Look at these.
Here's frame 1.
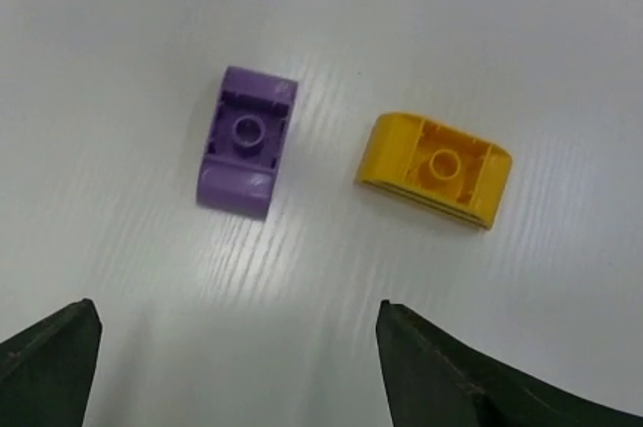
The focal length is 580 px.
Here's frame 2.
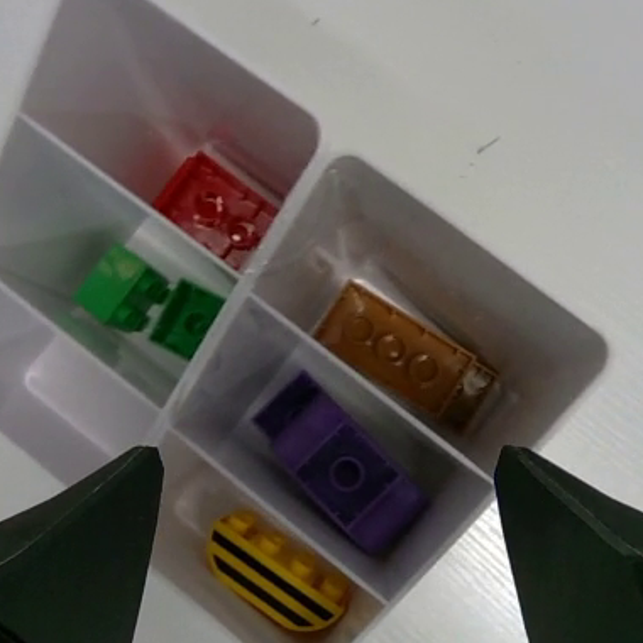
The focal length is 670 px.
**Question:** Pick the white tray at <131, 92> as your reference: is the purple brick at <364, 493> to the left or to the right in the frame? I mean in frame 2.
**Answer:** right

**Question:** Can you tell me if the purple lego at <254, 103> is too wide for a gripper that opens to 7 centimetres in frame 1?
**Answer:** No.

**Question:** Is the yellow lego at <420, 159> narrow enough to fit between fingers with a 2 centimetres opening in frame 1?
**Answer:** No.

